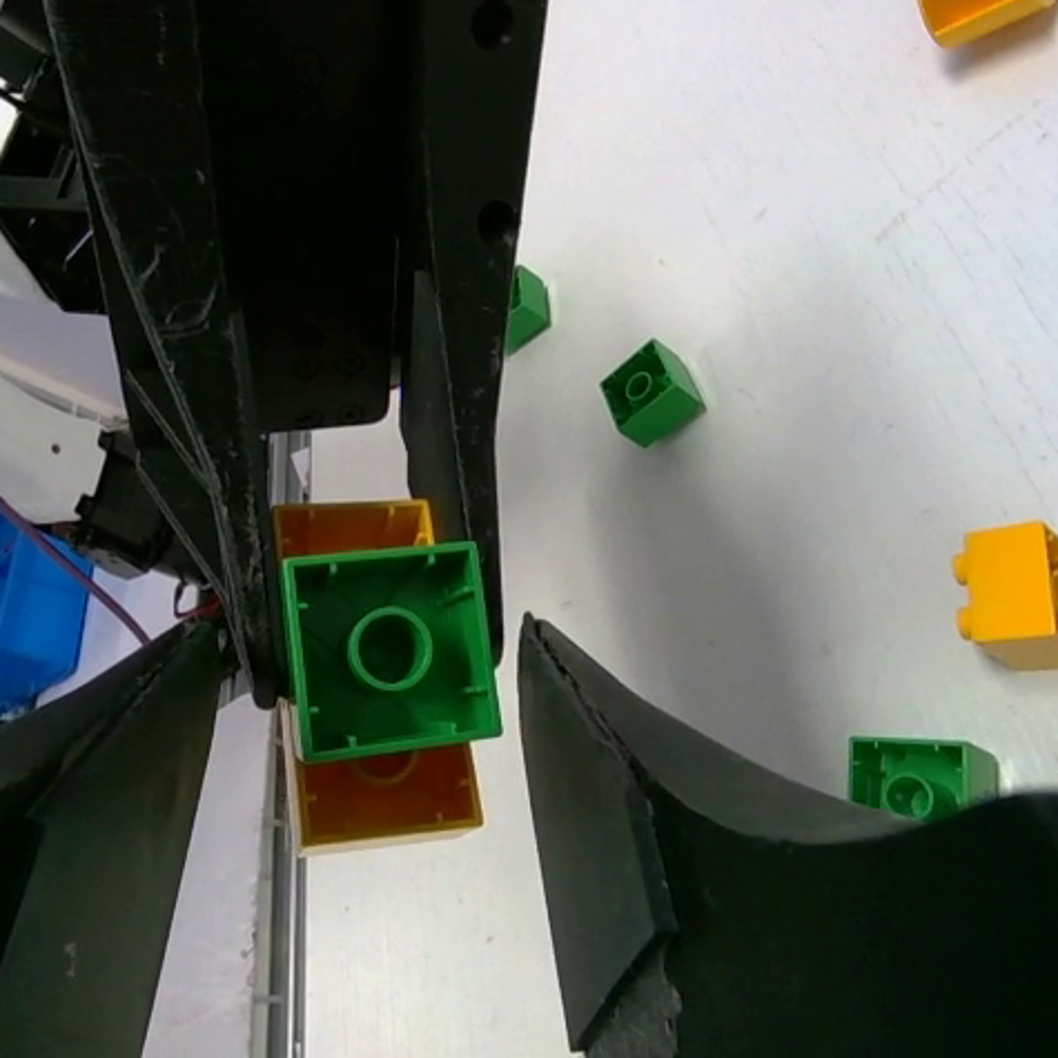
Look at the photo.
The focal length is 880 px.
In this photo, the way the green brick at (x=388, y=633) must go, left or right, to reach the green lego at (x=651, y=395) is right.
toward the green brick at (x=388, y=633), the camera-relative depth direction for the green lego at (x=651, y=395): closer
The vertical direction in the picture that takes the green brick at (x=388, y=633) to the green lego at (x=651, y=395) is up.
